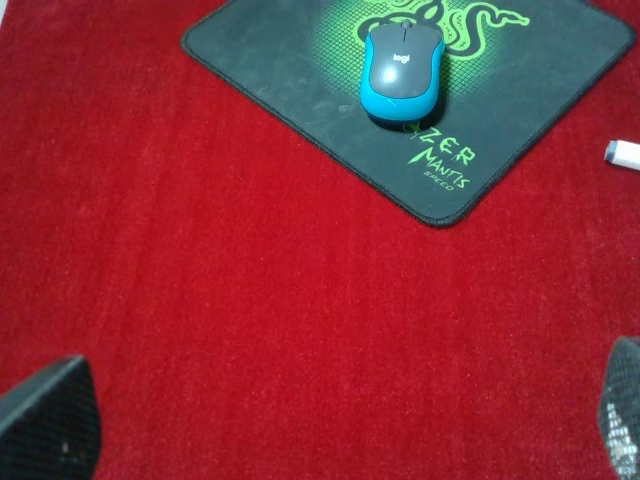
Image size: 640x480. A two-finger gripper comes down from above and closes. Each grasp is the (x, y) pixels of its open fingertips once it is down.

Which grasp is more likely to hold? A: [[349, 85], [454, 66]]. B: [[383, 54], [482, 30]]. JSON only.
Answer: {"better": "A", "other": "finger_hits_object"}

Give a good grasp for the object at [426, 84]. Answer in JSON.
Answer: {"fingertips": [[347, 81], [453, 89]]}

